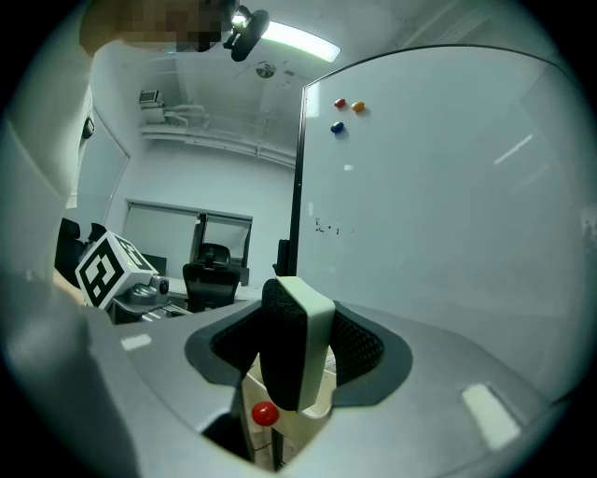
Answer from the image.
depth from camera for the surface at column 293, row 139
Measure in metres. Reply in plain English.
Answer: From the viewpoint of this photo, the surface at column 293, row 139 is 2.390 m away.
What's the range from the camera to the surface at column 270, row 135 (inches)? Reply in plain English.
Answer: Along the camera's viewing axis, the surface at column 270, row 135 is 87.5 in out.
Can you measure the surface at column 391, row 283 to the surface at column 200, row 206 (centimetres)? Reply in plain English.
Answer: The segment joining the surface at column 391, row 283 and the surface at column 200, row 206 has a length of 248.6 cm.
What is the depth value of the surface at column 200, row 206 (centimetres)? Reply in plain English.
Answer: The surface at column 200, row 206 sits 193.0 cm from the camera.
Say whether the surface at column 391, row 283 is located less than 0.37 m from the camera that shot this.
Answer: Yes
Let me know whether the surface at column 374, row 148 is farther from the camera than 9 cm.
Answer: Yes
